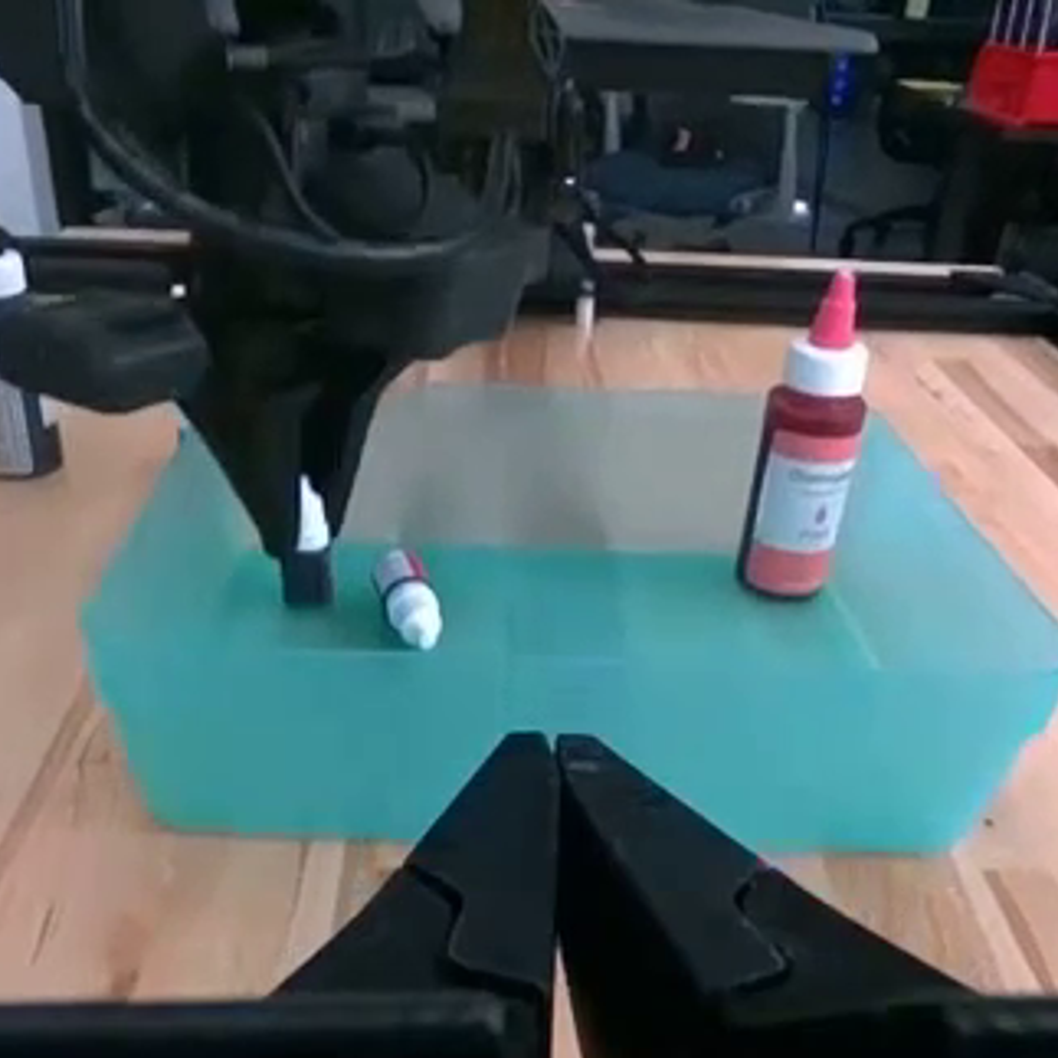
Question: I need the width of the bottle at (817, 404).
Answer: 3.3cm.

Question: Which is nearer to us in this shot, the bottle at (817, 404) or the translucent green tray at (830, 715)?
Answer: The translucent green tray.

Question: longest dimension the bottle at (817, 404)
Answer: 11.8cm.

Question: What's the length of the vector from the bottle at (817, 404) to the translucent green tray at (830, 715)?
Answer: 14.6cm.

